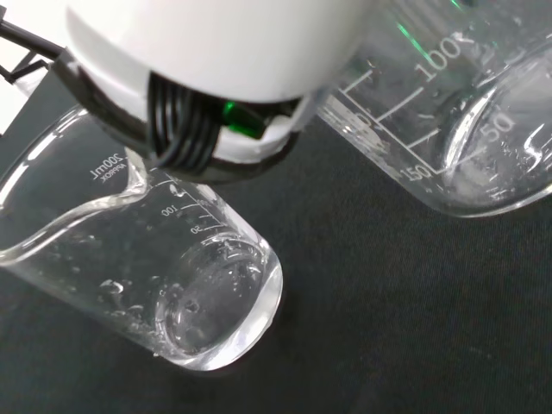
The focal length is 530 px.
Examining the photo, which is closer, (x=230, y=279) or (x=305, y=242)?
(x=230, y=279)

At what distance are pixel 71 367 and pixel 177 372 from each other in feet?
0.240

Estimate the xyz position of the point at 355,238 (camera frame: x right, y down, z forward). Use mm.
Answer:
(32, 13, 218)

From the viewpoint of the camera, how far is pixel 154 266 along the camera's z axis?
0.592 feet

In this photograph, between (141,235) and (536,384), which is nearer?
(536,384)

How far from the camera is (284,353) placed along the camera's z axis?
0.669 ft

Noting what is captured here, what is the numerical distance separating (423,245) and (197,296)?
3.41 inches

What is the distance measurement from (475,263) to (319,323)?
61 mm

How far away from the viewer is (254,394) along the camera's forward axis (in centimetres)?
20.0

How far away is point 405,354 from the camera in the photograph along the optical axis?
0.583 ft

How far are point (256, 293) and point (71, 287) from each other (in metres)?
0.071

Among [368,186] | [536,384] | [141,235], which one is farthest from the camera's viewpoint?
[368,186]

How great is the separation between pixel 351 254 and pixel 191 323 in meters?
0.069

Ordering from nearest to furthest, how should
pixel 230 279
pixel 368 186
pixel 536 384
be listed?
pixel 536 384, pixel 230 279, pixel 368 186

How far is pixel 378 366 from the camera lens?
7.11 inches

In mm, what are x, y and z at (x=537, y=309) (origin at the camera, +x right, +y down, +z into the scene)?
(80, 31, 164)

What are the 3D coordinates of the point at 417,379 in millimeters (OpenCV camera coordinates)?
(45, 55, 171)

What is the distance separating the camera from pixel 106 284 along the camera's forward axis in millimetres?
174

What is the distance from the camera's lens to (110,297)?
17.7 centimetres

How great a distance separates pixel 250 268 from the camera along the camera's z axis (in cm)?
21.0

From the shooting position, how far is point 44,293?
32.1 cm

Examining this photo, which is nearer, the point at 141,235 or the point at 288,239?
the point at 141,235

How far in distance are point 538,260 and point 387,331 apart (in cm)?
5.5
